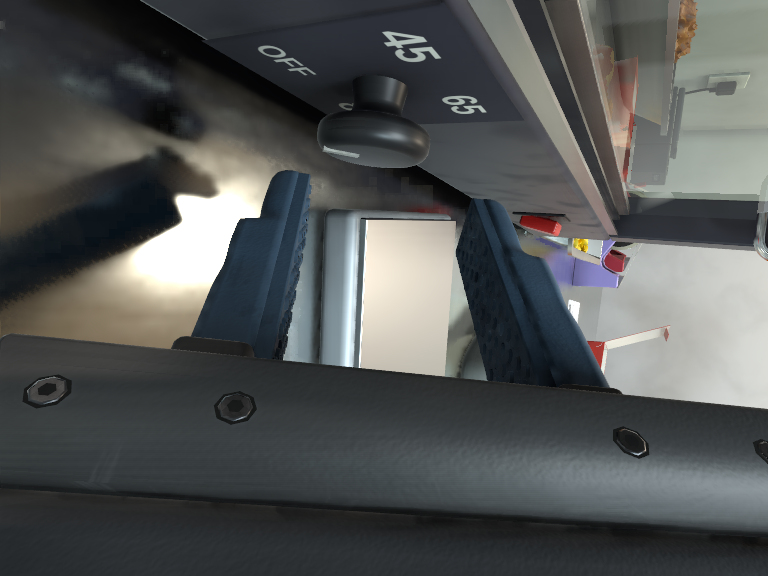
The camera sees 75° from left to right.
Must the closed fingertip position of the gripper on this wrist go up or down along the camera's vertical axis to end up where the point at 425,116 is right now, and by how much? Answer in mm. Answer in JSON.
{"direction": "up", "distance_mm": 35}

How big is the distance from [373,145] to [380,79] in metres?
0.02

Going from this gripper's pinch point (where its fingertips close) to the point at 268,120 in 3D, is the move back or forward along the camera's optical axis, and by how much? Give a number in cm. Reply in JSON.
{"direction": "forward", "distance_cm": 2.0}

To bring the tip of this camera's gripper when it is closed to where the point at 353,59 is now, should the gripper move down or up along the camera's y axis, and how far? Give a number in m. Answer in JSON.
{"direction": "up", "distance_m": 0.036}

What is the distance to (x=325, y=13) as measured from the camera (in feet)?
0.35

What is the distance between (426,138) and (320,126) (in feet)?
0.10

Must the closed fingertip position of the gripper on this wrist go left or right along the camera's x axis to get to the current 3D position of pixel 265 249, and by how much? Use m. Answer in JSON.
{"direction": "left", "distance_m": 0.026}

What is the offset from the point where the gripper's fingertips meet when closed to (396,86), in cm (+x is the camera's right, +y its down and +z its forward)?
(0.2, -3.3, -1.5)

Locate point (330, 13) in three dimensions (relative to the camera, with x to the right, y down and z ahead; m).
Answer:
(-0.011, -0.058, 0.106)

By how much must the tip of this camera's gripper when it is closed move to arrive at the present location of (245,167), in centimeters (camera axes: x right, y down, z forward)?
(-4.6, -1.7, 1.3)

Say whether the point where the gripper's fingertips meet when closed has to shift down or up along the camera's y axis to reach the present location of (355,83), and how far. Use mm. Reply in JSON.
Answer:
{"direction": "up", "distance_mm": 34}

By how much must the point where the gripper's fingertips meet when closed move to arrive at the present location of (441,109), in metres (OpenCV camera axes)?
(0.017, -0.034, 0.006)

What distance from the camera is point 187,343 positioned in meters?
0.08

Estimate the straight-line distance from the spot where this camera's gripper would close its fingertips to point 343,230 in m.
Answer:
0.05

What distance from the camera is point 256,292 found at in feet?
0.31

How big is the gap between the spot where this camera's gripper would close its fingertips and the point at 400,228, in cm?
7.4

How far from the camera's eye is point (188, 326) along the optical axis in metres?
0.15

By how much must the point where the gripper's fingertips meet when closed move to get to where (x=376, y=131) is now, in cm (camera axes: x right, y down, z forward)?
(-0.3, -1.8, -2.4)

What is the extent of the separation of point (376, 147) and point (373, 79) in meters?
0.02

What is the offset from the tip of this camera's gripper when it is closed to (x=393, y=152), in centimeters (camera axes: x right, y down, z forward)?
(0.2, -1.4, -1.7)
